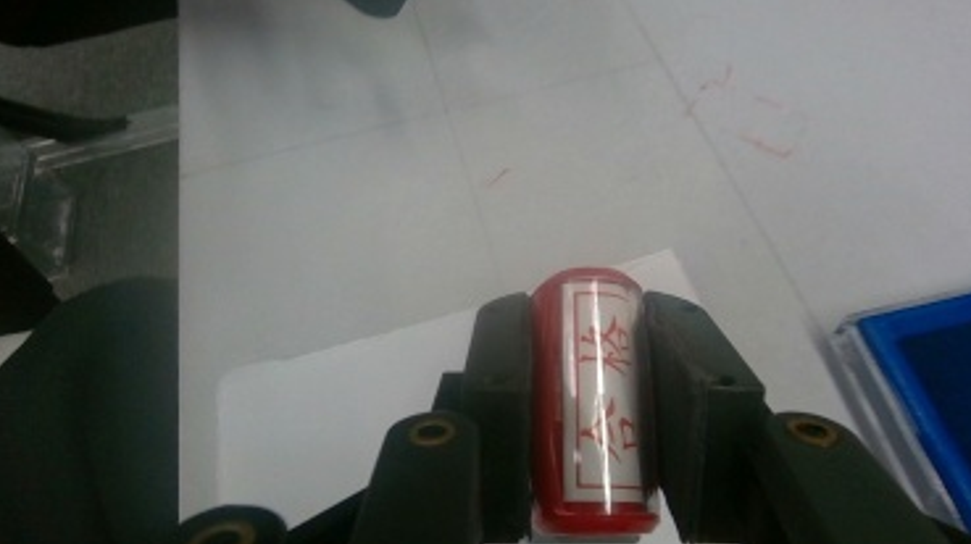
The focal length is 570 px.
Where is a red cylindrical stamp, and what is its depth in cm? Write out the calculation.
Position in the image: (593, 432)
Edge pixels: (582, 268), (596, 534)
Size in pixels = √((596 − 582)² + (534 − 268)²) = 266 px
Real size ≈ 4.1 cm
Depth = focal length × real size ÷ size in pixels = 570 × 4.1 ÷ 266 = 8.8 cm
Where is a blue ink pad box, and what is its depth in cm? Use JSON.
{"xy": [969, 363], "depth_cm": 15.7}
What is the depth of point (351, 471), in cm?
16.3
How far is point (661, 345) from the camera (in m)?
0.088
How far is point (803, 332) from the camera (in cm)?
18.0
